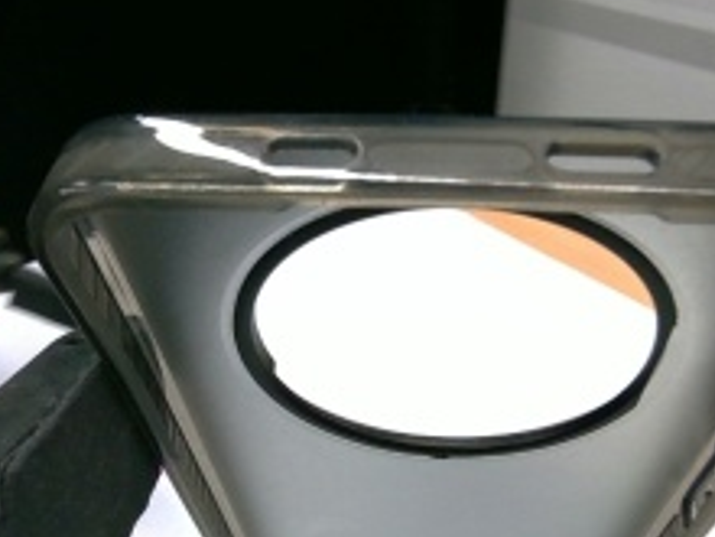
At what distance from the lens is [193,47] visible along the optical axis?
3.814ft

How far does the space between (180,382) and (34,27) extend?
3.524 ft

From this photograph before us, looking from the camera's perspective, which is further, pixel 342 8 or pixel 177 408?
pixel 342 8

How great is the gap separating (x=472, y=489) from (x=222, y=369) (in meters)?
0.036

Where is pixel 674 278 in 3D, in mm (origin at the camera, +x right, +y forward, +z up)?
(28, 60, -1)

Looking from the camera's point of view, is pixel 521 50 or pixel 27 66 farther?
pixel 521 50

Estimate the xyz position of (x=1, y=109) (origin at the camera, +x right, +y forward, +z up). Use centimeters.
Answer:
(-49.9, 101.8, 22.2)

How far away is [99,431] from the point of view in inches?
3.14

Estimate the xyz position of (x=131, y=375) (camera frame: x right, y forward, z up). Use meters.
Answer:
(-0.024, 0.076, -0.012)

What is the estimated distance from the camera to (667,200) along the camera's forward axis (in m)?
0.053

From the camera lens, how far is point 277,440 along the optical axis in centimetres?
8.6

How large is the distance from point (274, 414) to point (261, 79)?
4.086 feet

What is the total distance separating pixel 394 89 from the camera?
4.878ft

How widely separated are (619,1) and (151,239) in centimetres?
169.8

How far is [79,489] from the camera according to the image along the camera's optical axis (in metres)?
0.076

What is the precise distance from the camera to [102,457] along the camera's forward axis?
0.081m

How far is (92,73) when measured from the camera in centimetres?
107.8

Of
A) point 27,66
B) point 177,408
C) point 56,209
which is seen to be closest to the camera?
point 56,209

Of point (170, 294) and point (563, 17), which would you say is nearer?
point (170, 294)

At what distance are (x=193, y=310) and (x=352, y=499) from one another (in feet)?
0.128

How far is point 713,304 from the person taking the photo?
0.062 m

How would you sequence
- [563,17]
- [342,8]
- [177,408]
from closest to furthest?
[177,408]
[342,8]
[563,17]
